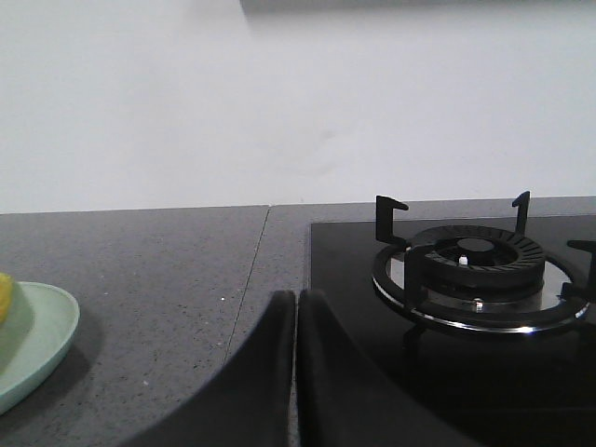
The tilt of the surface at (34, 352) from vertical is 79 deg.
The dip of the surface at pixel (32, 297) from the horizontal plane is 32 deg.
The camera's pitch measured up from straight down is 71 deg.
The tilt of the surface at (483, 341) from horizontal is 2 deg.
